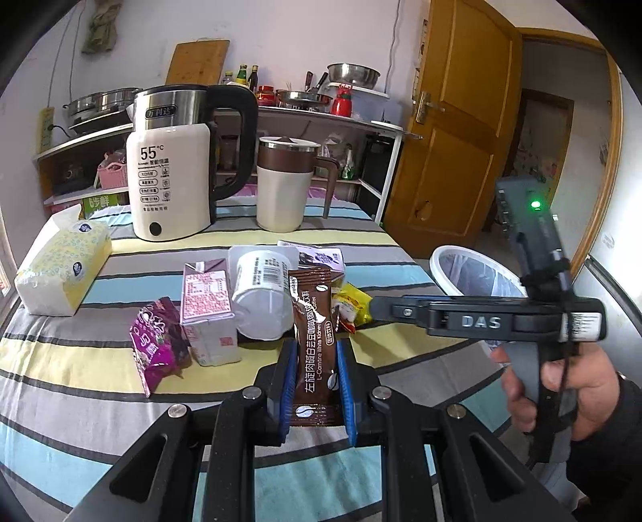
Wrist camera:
How far into the scene is the white kettle at [173, 181], counting from the camera?
A) 7.0 inches
B) 4.7 inches
C) 10.3 inches
D) 15.2 inches
-> C)
How far into the scene is the wooden door at [454, 133], counting from the camera?
A) 82.3 inches
B) 19.3 inches
C) 169.8 inches
D) 39.9 inches
-> D)
How far into the scene is the white tub at [263, 293], counting from the camera?
A) 3.4 inches
B) 6.4 inches
-> B)
How far into the scene is the brown coffee sachet at [315, 333], counting from the camera?
A) 0.9 inches
B) 4.9 inches
C) 2.7 inches
D) 1.5 inches
-> B)
How far into the scene is the cream jug at [283, 185], counting from the camera?
A) 12.5 inches
B) 6.3 inches
C) 3.1 inches
-> A)
How far into the scene is the pink carton at [207, 309], counting from the camera?
A) 5.9 inches
B) 9.4 inches
-> A)
